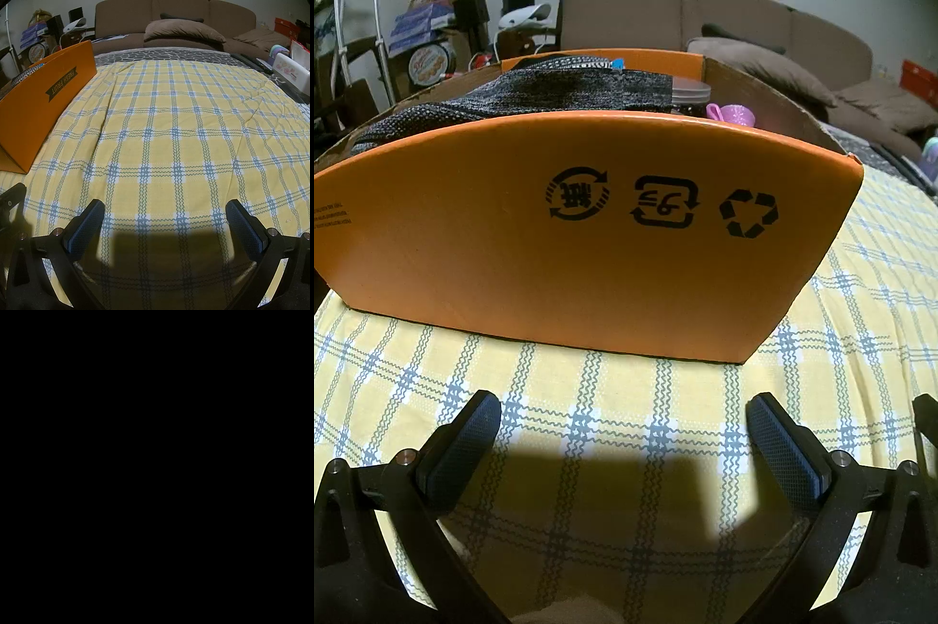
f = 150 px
Between the grey stone-patterned cover at <168, 53> and the point at <194, 249>, the more distant from the lens is the grey stone-patterned cover at <168, 53>.
Seen from the camera, the point at <231, 220> lies at a depth of 3.4 inches.
The point at <176, 118> is at a depth of 6.8 inches.
From where the picture was taken, the point at <189, 242> is about 3.5 inches away.
The depth of the point at <217, 277> is 2.7 inches.
The range from the camera to the point at <232, 245> is 3.3 inches.
The estimated depth of the point at <166, 255> from the camera is 3.3 inches.
The point at <232, 245> lies at a distance from the grey stone-patterned cover at <168, 53> of about 19.3 inches.
